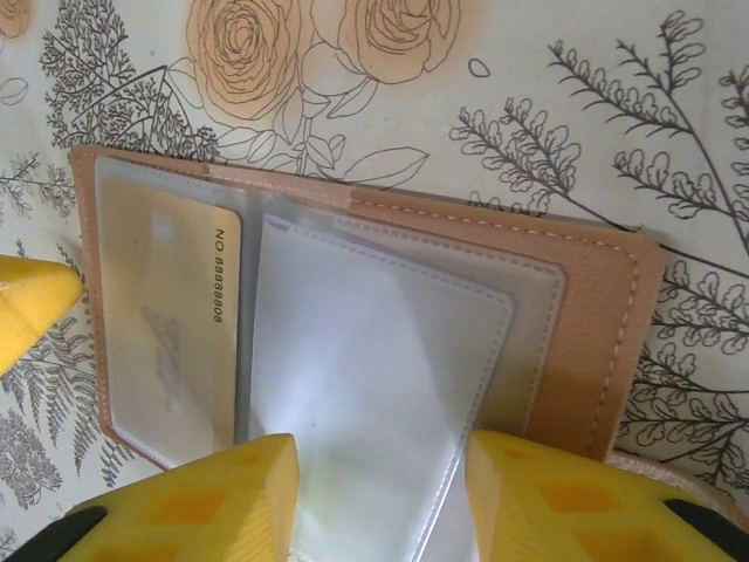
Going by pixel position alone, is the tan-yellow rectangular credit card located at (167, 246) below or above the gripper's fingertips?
Above
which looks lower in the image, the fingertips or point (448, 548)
Point (448, 548)
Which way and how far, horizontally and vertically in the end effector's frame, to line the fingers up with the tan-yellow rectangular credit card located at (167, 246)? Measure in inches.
Left 2.4in, up 1.0in
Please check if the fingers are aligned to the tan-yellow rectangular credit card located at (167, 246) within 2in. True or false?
False
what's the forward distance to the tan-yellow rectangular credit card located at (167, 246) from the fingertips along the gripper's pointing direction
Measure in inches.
2.1in
